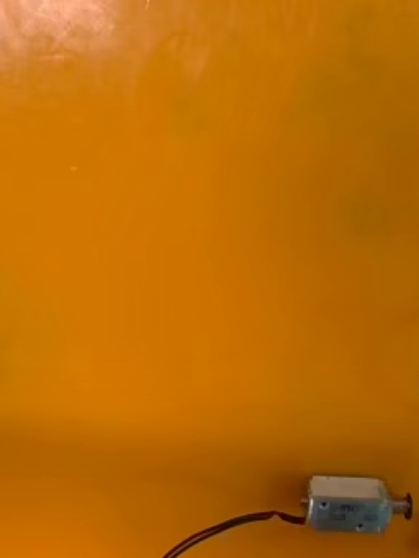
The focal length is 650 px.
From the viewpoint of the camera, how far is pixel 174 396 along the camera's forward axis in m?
0.16

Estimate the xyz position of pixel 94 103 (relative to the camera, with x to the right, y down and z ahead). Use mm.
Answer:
(-24, -36, 138)

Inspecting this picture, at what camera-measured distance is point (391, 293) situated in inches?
5.79

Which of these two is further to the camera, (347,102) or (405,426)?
(405,426)

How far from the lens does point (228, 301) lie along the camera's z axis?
0.490ft

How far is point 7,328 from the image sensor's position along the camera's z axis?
153mm

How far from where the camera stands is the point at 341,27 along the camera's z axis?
13.1 centimetres

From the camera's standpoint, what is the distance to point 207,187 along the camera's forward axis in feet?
0.47

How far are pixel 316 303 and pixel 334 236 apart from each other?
0.053ft

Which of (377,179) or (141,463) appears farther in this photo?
(141,463)

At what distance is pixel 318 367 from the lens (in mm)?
153

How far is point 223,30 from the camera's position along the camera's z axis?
5.22 inches

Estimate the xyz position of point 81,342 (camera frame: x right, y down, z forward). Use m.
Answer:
(-0.030, 0.015, 0.154)

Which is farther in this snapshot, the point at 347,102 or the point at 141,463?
the point at 141,463

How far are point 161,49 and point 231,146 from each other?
0.02 metres

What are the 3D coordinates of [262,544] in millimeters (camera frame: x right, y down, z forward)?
(14, 72, 170)

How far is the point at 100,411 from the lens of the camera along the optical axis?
159 millimetres

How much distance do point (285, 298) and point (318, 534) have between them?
69 mm

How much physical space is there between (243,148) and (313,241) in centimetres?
2.6

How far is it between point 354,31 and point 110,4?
49 millimetres

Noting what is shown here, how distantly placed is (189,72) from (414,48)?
0.05 meters
